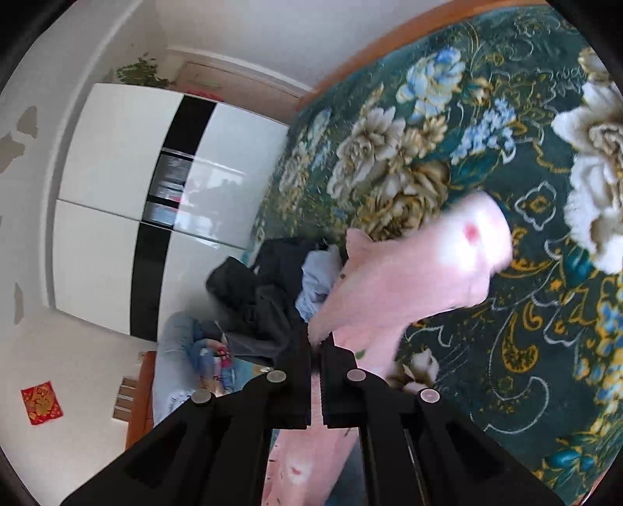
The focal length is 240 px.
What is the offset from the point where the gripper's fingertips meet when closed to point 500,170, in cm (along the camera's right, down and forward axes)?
(22.8, -15.4, 7.3)

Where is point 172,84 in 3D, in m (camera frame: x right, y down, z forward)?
(-1.849, -2.448, 2.073)

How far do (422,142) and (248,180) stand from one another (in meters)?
1.537

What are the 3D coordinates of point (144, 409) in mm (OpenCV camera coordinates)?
(-1044, 893, 1030)

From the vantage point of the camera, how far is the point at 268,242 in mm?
675

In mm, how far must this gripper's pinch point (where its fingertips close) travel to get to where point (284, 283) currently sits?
375

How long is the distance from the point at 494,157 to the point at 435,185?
0.348 ft

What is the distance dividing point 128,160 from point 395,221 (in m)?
1.898

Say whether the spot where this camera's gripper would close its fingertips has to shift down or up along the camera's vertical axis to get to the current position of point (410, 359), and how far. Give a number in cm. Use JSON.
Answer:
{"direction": "down", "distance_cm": 8.6}

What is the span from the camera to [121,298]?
1565 millimetres

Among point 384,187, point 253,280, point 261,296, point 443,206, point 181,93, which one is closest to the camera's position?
point 443,206

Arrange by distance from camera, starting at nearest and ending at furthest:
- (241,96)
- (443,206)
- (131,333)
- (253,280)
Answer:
(443,206) → (253,280) → (131,333) → (241,96)

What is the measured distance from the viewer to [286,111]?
2.802m

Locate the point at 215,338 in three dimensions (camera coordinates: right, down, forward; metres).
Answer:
(-0.610, 0.453, 1.411)

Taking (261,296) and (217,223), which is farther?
(217,223)

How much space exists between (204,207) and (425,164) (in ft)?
5.371

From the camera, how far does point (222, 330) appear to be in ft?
1.525

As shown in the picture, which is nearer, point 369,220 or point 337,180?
point 369,220

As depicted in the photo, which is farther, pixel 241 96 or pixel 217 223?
pixel 241 96

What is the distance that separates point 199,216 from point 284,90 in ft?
7.853

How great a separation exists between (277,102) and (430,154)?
10.692 ft

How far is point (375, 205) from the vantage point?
0.431 meters

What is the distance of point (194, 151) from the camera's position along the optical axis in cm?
144.7

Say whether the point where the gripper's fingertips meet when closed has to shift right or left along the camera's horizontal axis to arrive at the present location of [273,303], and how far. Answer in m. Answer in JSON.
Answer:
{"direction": "left", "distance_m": 0.074}

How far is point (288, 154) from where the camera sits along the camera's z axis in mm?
1147

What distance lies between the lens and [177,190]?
1499mm

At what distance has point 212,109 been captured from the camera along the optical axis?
4.518 ft
